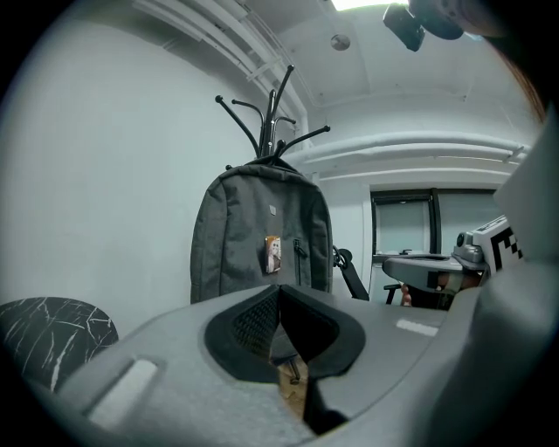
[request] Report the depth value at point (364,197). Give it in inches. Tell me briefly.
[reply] The camera is separated from point (364,197) by 54.9 in.
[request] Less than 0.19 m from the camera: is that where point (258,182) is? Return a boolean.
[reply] false
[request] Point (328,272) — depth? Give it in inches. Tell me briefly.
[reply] Point (328,272) sits 11.1 in from the camera.
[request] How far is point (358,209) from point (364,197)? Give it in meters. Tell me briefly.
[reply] In the real scene, point (358,209) and point (364,197) are separated by 0.167 m, point to point.
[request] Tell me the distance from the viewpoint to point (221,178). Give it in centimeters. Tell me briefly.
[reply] Along the camera's viewing axis, point (221,178) is 23.7 cm out.
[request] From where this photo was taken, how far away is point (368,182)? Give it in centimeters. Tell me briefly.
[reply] In camera coordinates, point (368,182) has a depth of 139.1 cm.
